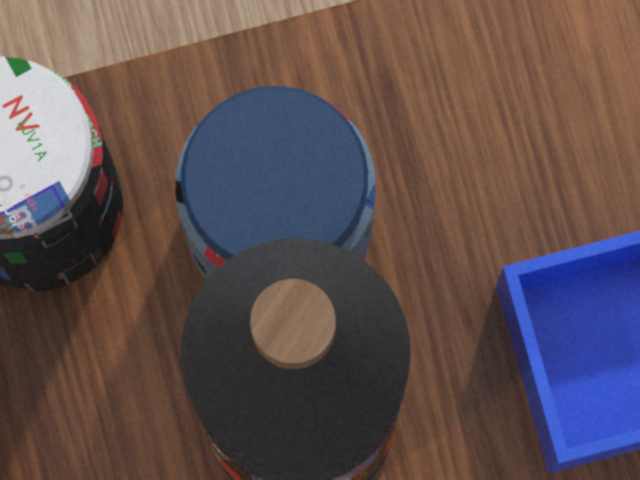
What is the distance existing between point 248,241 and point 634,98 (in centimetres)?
23.4

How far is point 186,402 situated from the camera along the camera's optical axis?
1.204 m

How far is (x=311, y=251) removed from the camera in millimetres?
967

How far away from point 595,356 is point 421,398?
85 millimetres

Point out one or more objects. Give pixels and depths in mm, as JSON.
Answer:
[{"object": "jar", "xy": [274, 176], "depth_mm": 1106}]

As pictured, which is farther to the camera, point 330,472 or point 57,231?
point 57,231

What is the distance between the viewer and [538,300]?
1.209 m

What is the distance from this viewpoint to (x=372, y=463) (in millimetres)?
1098

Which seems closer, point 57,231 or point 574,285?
point 57,231

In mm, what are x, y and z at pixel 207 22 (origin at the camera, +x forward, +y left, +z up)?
(2203, 97, 188)

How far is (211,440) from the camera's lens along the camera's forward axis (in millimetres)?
1045

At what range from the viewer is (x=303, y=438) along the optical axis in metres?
0.951

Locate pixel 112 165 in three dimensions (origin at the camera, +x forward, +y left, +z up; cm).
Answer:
(116.2, 9.5, 3.4)

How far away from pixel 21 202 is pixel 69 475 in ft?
0.570

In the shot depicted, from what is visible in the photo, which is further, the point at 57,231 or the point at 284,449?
the point at 57,231

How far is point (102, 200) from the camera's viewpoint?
44.55 inches

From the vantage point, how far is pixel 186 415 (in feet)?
3.947

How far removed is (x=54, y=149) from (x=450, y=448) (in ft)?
0.821
